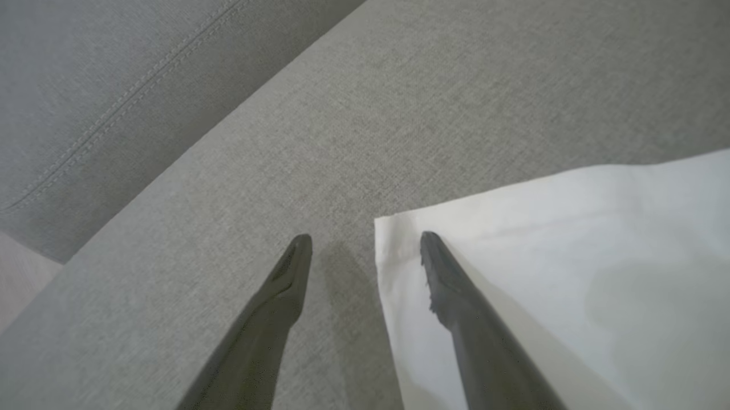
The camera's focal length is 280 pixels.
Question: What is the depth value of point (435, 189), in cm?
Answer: 10.7

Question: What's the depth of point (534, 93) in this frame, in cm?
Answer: 11.2

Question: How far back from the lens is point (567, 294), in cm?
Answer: 8.3

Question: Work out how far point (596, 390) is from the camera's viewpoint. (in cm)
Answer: 7.4

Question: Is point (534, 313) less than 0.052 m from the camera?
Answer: no

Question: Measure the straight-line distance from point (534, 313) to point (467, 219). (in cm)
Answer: 3.7

